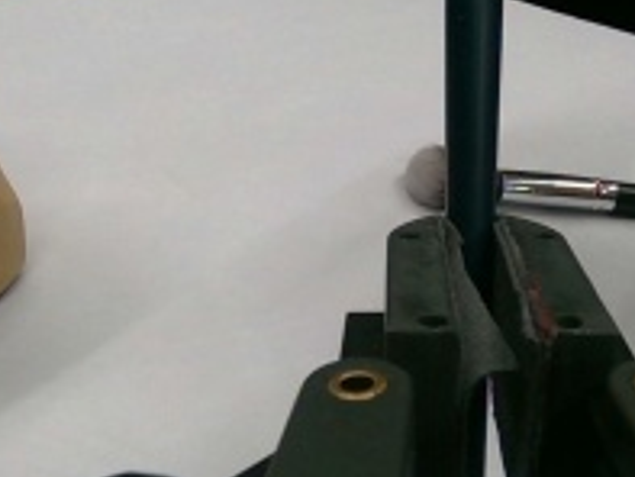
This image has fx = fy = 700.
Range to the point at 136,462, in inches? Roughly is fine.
7 in
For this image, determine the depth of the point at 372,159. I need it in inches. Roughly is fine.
11 in
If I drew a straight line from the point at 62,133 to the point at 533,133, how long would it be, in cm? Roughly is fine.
20 cm
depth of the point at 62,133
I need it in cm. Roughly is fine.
29 cm
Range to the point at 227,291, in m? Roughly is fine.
0.22 m
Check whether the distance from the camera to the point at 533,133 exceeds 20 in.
no
